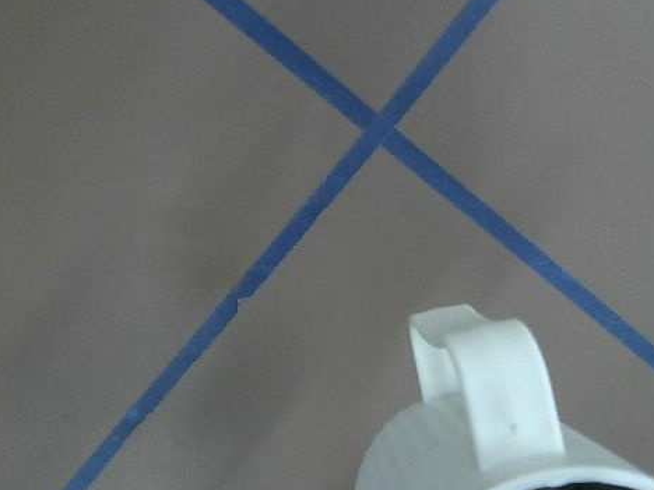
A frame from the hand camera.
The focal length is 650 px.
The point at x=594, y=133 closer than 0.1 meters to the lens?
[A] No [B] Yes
A
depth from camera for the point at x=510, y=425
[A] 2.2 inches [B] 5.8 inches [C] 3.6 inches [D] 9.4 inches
B
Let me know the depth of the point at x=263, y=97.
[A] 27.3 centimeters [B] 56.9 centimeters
A
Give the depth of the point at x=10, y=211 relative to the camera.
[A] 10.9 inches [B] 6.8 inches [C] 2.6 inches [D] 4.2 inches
A
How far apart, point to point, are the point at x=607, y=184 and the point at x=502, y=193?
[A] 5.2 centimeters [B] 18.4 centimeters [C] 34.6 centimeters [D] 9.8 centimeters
A
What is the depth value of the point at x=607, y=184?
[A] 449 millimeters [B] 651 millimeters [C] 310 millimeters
C
